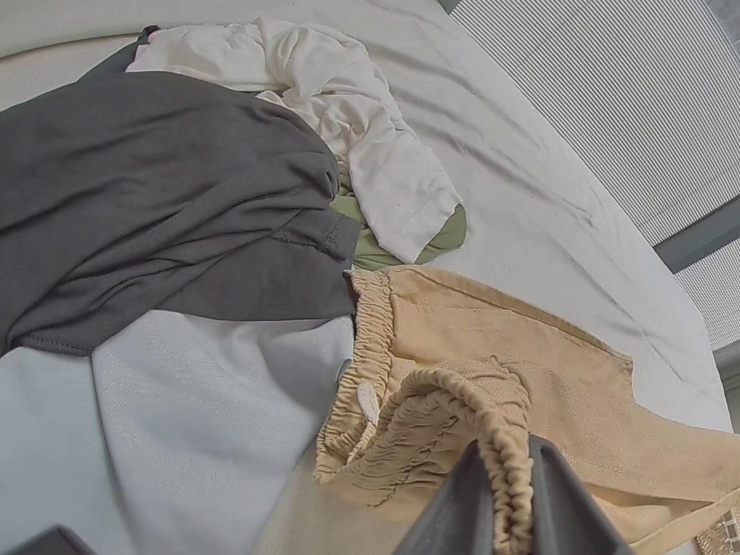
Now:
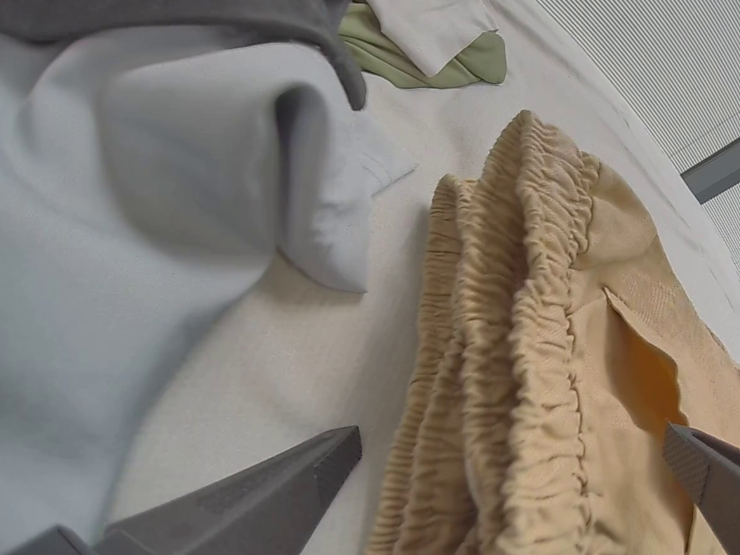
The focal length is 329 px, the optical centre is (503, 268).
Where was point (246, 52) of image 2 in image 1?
[326, 333]
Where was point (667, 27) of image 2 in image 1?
[644, 114]
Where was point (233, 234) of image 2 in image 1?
[325, 397]
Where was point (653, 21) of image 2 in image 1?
[631, 109]
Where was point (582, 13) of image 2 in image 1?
[567, 102]
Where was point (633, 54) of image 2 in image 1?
[612, 139]
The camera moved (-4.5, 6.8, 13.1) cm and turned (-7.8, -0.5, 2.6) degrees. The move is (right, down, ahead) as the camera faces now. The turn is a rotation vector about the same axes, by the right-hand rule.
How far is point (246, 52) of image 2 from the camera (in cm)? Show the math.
Same point in image 1: (326, 333)
Lens distortion: too large to triangulate
Depth by eye ~ 5.5 cm
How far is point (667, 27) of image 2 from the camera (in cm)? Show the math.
Same point in image 1: (644, 114)
Lens distortion: too large to triangulate
Depth by eye ~ 88.1 cm
